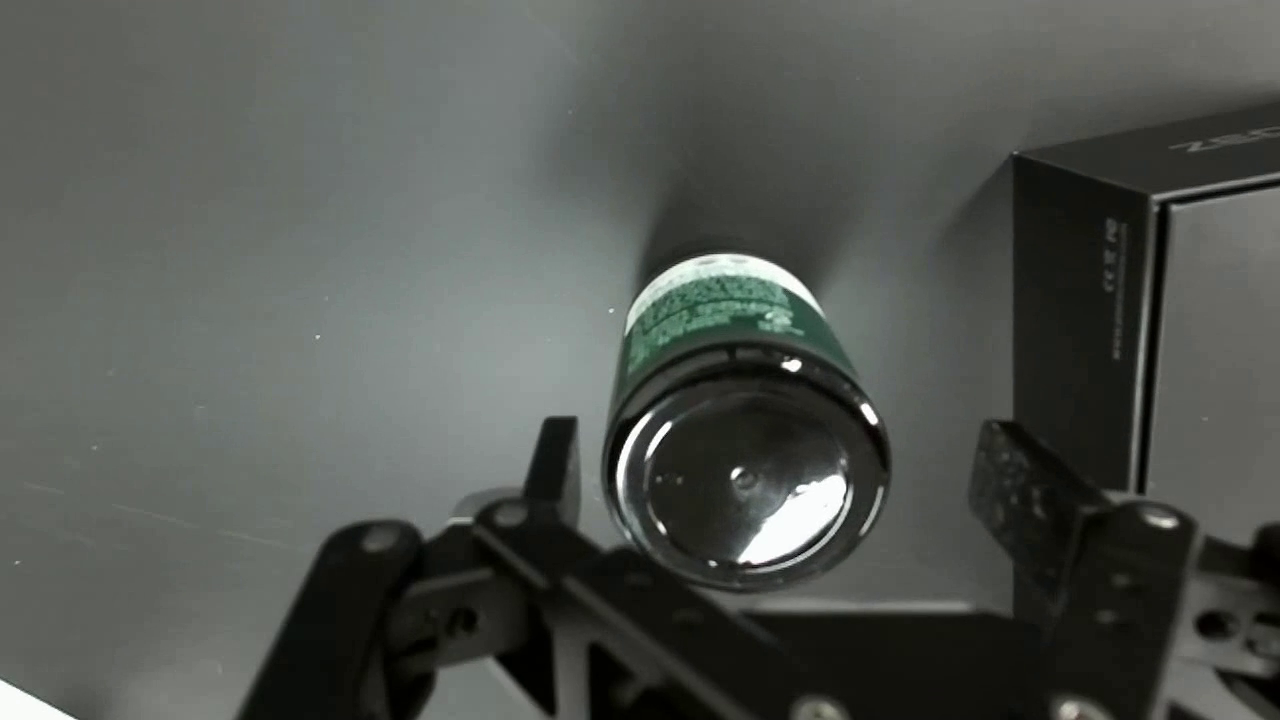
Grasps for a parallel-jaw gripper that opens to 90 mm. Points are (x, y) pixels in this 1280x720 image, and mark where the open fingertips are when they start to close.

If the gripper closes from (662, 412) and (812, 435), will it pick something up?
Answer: No

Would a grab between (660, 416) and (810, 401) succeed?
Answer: No

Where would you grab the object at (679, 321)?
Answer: [[568, 437], [911, 379]]

